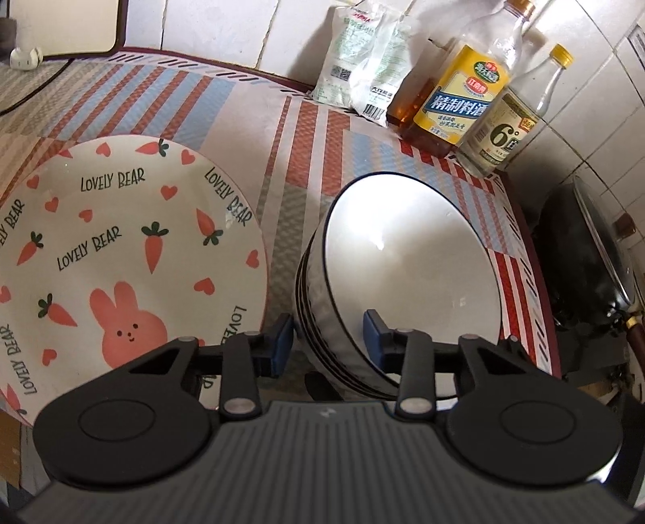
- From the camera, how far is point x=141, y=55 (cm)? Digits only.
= 29.1
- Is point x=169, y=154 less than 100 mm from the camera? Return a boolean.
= False
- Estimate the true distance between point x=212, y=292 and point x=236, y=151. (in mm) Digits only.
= 151
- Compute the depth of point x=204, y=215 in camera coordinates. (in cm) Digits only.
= 18.6
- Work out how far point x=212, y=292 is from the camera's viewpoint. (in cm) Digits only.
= 16.9
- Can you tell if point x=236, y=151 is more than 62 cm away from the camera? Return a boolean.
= False
